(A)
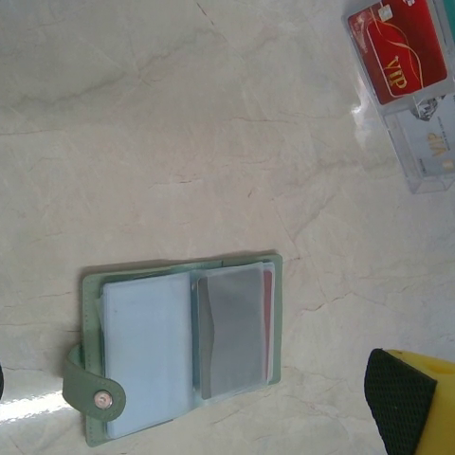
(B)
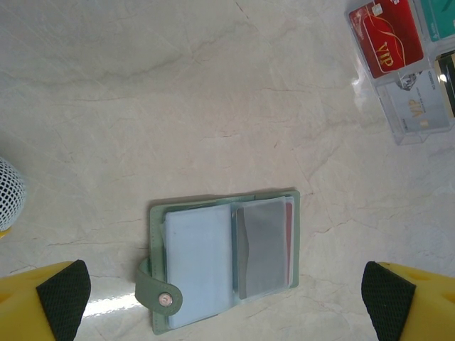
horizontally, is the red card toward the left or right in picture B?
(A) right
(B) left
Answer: (A) right
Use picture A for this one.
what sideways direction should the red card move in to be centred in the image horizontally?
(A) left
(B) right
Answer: (A) left
